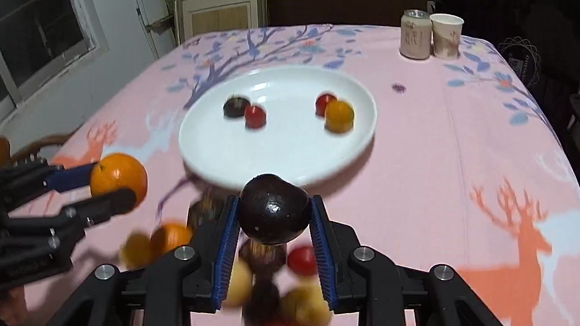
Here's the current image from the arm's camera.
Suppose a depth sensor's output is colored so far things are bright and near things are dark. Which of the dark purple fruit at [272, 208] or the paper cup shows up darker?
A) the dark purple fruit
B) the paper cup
A
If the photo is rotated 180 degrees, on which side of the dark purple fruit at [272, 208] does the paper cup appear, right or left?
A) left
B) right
A
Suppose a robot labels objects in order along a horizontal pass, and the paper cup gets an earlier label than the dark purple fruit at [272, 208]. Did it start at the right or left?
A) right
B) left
A
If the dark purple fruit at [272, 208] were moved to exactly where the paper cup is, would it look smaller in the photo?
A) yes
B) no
A
